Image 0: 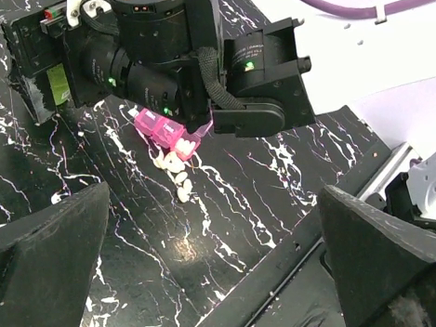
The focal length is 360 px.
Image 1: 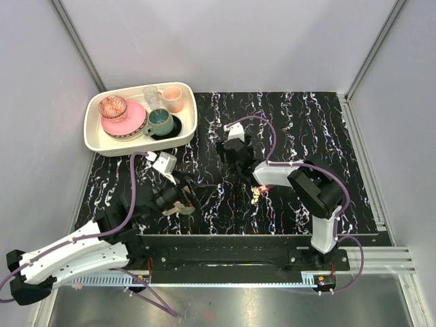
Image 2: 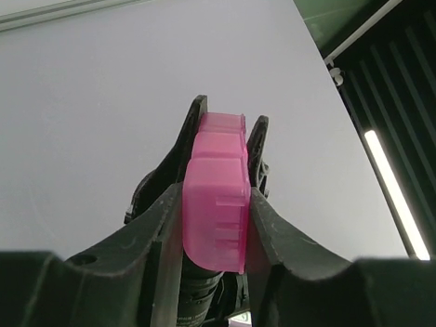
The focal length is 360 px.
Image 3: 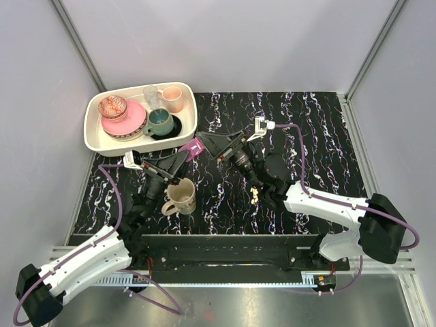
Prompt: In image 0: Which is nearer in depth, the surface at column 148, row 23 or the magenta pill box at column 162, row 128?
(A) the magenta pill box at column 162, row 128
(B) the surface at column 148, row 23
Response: B

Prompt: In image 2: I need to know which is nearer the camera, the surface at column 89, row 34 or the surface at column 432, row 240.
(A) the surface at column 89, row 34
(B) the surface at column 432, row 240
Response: A

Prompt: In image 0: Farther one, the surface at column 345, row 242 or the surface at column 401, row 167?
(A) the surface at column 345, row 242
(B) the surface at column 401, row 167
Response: B

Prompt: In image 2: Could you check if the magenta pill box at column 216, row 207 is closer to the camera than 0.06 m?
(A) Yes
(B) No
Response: B

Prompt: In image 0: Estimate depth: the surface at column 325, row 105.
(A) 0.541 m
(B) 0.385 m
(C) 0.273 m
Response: C

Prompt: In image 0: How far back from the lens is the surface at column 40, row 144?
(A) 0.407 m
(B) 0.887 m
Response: A

